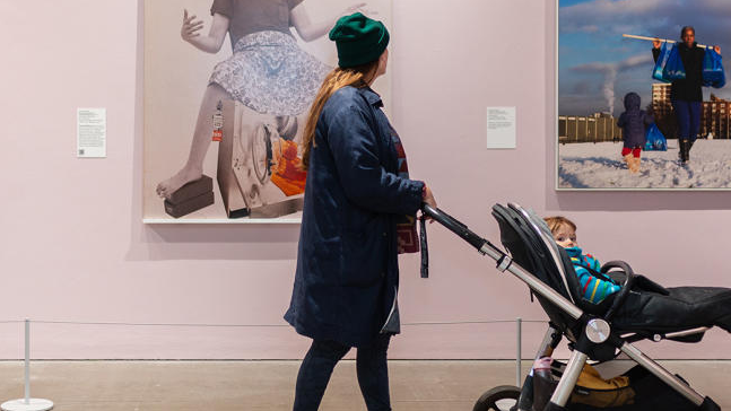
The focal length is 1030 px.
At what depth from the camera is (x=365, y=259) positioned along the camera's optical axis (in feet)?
10.3

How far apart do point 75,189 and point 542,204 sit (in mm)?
2319

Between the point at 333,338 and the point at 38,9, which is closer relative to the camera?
the point at 333,338

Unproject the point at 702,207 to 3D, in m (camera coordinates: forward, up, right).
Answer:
(5.06, -0.01, 1.68)

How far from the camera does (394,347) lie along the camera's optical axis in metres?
5.11

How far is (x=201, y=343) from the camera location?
5128 millimetres

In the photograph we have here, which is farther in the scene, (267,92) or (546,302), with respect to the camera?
(267,92)

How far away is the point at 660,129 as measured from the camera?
4993mm

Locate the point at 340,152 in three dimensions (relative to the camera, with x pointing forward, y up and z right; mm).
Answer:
(3083, 158, -74)

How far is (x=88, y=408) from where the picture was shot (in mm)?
4199

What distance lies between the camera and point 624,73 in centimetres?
498

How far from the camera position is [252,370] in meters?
4.92

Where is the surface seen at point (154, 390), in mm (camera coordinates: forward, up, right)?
(4513, -808, -923)

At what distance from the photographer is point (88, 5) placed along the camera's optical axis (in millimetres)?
5056

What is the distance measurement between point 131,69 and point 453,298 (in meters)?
1.95

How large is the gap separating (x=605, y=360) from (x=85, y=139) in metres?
3.00

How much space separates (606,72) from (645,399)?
225 centimetres

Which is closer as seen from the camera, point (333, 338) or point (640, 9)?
point (333, 338)

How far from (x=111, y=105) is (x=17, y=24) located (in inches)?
23.7

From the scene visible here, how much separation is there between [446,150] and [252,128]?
96cm

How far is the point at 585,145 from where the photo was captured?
5018 millimetres
